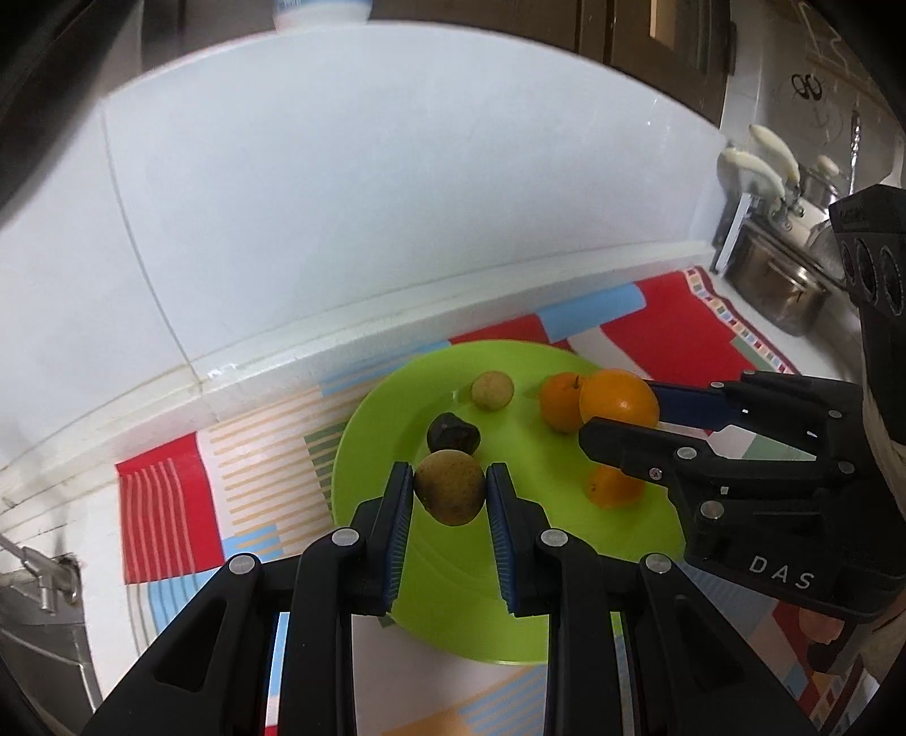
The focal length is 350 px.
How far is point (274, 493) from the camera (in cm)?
19.2
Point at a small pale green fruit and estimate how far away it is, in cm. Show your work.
Location: (492, 390)
Edge pixels: (470, 391), (514, 391)
Apparent span = 514 - 470 = 44 px
True span ~ 3.0 cm
Depth = focal length * true span / apparent span = 350 * 3.0 / 44 = 23.9 cm
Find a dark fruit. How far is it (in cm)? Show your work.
Location: (453, 433)
Edge pixels: (427, 431), (480, 434)
Apparent span = sqrt((480 - 427)**2 + (434 - 431)**2) = 53 px
True span ~ 3.1 cm
Depth = focal length * true span / apparent span = 350 * 3.1 / 53 = 20.5 cm
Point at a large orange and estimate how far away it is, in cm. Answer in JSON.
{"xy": [618, 397], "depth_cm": 12.6}
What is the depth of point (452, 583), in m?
0.155
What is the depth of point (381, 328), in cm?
24.0
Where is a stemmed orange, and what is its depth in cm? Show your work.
Location: (560, 401)
Edge pixels: (558, 432), (562, 372)
Apparent span = sqrt((562 - 558)**2 + (432 - 372)**2) = 60 px
True span ~ 3.9 cm
Depth = focal length * true span / apparent span = 350 * 3.9 / 60 = 22.8 cm
